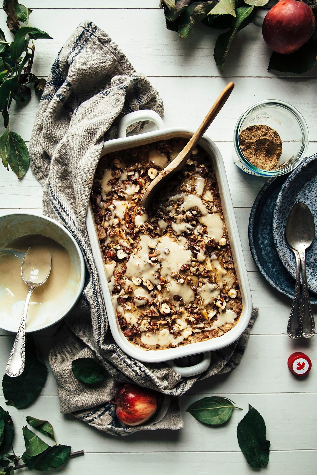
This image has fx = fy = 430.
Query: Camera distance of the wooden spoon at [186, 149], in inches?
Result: 22.6 inches.
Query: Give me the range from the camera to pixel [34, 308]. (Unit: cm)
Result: 63.1 centimeters.
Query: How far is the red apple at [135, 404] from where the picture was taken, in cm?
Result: 62.2 centimeters.
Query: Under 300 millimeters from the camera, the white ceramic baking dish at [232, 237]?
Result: No.
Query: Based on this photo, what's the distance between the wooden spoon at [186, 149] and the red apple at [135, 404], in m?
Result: 0.366 meters.
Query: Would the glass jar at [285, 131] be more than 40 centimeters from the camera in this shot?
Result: Yes.
